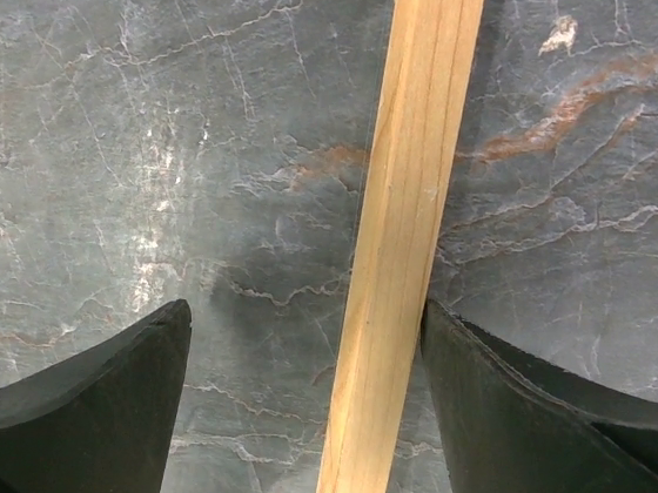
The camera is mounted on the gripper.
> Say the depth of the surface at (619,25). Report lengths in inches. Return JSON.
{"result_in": 5.3}
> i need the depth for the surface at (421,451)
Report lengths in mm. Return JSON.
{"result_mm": 166}
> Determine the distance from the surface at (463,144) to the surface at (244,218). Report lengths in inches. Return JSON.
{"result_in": 2.7}
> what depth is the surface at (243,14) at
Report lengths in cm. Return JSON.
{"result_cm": 14.3}
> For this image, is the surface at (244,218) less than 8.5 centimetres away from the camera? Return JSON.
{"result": false}
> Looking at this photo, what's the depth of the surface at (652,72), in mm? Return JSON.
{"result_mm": 136}
